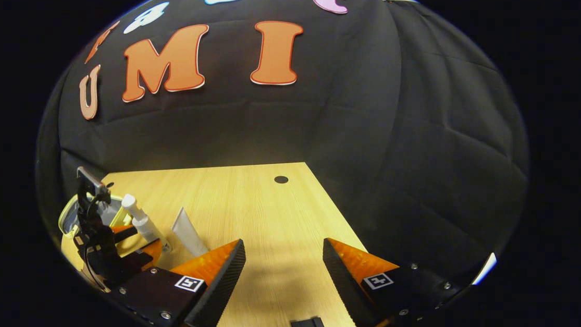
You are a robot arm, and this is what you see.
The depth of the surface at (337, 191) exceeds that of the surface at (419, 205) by 33 centimeters.
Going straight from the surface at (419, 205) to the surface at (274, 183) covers 61 centimeters.
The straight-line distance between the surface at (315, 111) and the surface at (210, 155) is 49 centimeters.
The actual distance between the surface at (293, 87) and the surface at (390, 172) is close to 57 centimeters.
